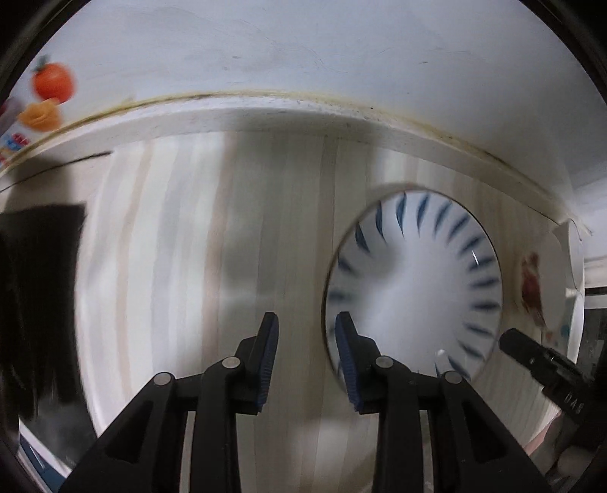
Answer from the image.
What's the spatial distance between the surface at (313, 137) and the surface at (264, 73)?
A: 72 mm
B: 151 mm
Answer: A
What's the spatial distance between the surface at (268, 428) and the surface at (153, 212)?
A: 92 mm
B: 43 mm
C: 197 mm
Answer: C
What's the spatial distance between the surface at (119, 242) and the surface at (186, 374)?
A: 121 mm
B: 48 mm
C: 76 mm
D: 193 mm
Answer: A
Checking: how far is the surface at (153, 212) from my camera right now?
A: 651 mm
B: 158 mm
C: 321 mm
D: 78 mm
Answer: B
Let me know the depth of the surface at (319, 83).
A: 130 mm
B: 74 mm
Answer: A
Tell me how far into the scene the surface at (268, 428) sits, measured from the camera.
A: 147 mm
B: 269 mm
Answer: A
